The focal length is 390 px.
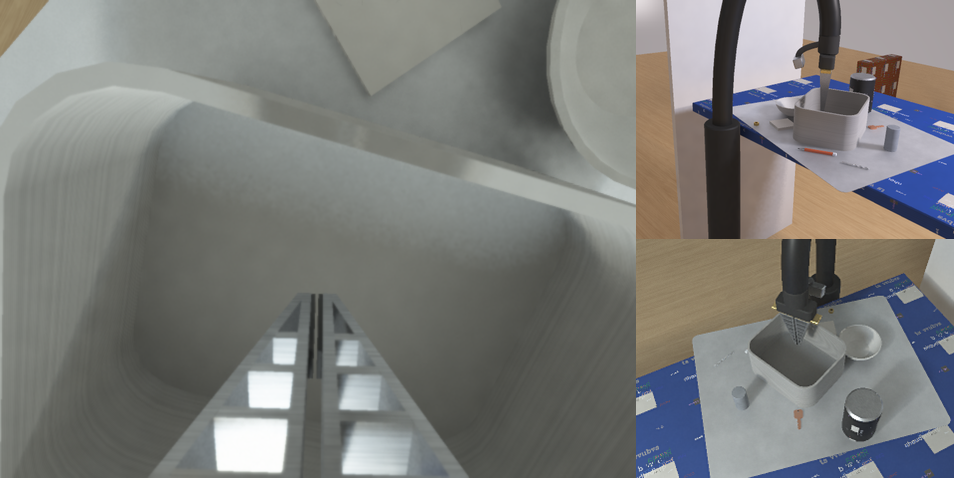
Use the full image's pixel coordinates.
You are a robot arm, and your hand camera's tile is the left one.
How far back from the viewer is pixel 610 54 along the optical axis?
149mm

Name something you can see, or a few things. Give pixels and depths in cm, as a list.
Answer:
- bin [265, 216]: 17.4 cm

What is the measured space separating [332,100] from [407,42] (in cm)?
3.5

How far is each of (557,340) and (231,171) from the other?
15.7cm

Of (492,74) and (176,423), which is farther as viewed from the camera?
(176,423)

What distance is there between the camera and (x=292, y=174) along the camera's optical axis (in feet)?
0.548

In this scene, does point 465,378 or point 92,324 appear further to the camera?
point 465,378

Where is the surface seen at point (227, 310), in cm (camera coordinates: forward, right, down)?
(19.0, -4.4, 3.4)

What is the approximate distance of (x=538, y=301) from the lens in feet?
0.608

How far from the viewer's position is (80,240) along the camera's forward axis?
0.398ft

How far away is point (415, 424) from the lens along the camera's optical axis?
68mm

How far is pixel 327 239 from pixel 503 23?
11.0 cm

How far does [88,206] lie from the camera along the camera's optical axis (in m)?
0.121

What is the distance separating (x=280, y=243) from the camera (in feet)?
0.583

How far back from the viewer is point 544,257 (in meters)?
0.178

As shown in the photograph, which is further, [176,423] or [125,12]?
[176,423]

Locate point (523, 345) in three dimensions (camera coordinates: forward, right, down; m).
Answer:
(0.188, 0.098, 0.051)

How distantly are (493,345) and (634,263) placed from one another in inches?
3.03
